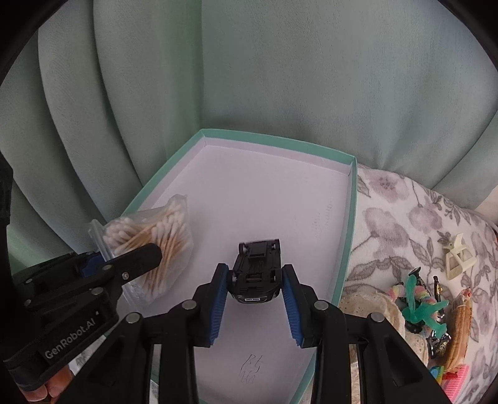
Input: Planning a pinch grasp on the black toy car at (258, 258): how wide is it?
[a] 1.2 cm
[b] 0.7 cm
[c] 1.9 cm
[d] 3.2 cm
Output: [d]
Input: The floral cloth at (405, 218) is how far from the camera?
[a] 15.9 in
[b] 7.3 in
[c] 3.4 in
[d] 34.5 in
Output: [b]
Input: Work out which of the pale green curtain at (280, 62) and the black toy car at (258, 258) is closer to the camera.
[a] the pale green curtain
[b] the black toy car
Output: [b]
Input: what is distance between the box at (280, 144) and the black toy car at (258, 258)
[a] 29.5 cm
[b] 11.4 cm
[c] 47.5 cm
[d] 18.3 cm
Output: [d]
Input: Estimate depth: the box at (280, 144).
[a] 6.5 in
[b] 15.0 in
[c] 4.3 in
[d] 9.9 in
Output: [d]
